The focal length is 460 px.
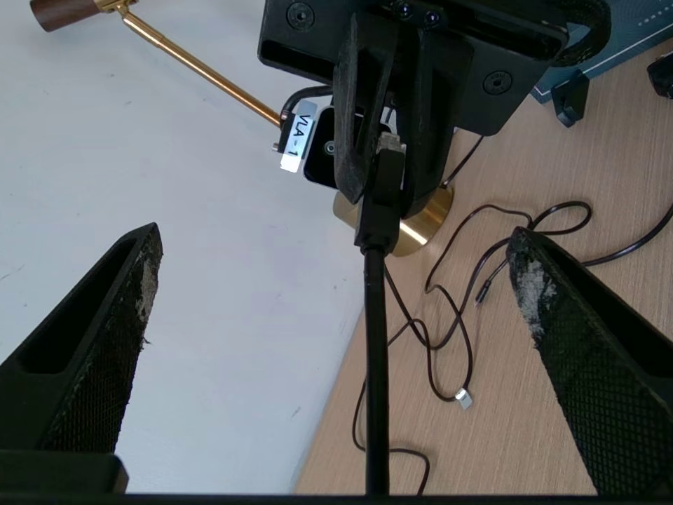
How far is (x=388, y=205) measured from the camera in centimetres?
14.4

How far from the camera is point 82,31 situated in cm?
50.5

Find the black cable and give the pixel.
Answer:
(376, 351)

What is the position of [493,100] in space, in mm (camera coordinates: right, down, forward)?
(69, -67, 210)

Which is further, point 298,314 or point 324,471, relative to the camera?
point 298,314

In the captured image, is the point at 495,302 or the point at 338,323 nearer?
the point at 495,302

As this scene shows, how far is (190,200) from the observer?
1.728 ft

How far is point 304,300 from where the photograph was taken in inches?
22.26

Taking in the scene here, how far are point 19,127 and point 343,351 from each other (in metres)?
0.448

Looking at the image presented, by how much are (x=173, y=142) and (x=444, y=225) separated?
0.337 m

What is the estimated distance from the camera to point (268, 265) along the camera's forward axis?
0.554 metres

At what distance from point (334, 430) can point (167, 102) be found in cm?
42.9

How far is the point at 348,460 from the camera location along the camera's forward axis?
0.465m

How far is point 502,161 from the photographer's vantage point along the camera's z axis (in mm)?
530

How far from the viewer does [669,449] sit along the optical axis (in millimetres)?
72

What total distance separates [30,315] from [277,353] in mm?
270

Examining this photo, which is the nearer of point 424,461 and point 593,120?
point 424,461

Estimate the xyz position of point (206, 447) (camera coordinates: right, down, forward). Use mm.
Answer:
(-145, 217, 492)
